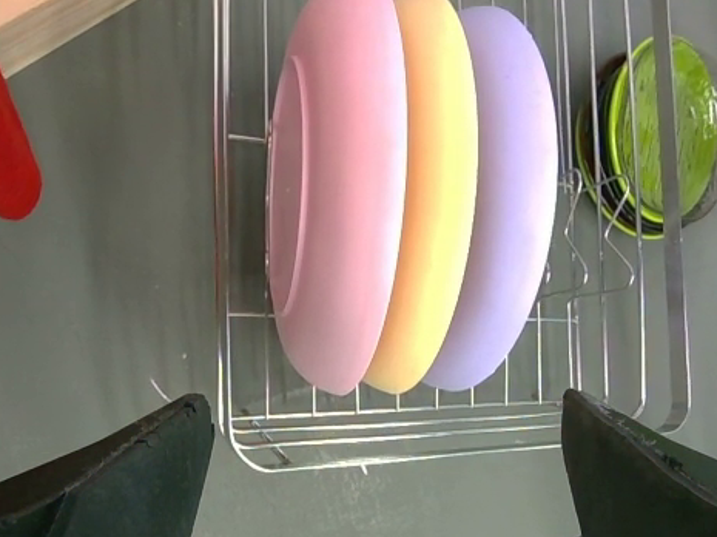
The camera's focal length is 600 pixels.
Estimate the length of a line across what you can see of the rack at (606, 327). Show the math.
Actual size: about 30.9 cm
Opposite edges: (216, 215), (678, 203)
Size in pixels = sqrt((678 - 216)^2 + (215 - 203)^2) = 462 px
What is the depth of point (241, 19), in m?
0.40
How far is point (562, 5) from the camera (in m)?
0.52
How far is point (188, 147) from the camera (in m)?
0.38
